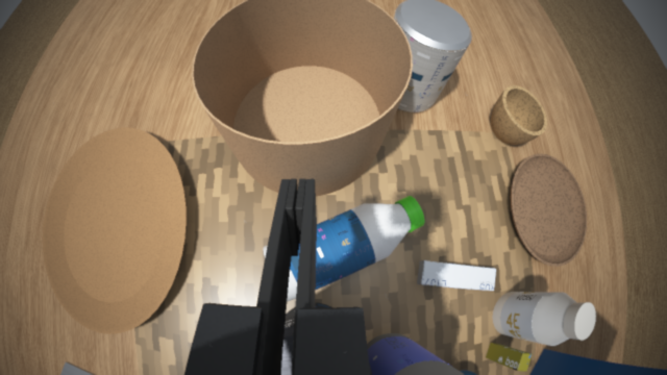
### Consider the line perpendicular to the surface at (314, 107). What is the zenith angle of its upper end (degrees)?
0

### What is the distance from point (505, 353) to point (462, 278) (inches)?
4

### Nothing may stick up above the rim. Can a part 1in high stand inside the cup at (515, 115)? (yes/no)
yes

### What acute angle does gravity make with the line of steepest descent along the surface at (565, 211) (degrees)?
90

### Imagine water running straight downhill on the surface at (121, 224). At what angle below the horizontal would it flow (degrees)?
0

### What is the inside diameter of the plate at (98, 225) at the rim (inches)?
9

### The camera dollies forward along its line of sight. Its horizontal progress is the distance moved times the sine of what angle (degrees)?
17

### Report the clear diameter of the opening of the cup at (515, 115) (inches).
2

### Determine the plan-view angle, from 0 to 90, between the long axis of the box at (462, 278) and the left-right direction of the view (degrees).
10

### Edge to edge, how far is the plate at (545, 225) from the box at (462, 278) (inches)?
2

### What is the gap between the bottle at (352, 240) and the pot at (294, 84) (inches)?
1

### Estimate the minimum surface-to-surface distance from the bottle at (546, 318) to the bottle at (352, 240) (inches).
5

